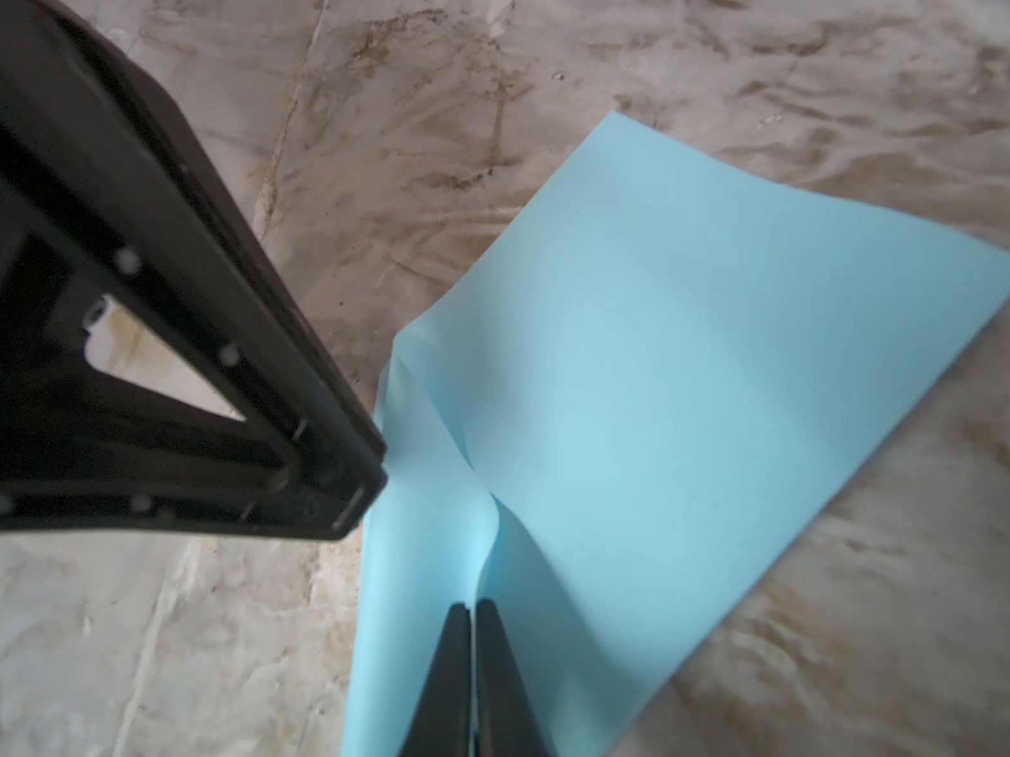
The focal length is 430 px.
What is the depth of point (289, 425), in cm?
6.9
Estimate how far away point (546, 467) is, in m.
0.103
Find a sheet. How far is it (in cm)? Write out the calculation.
Pixel: (699, 365)
Endpoints: (346, 718), (813, 193)
Span in pixels = sqrt((813 - 346)^2 + (718 - 193)^2) = 703 px
Real span: about 16.0 cm
Distance from the camera = focal length * real span / span in pixels = 430 * 16.0 / 703 = 9.8 cm
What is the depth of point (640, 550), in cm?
9.1
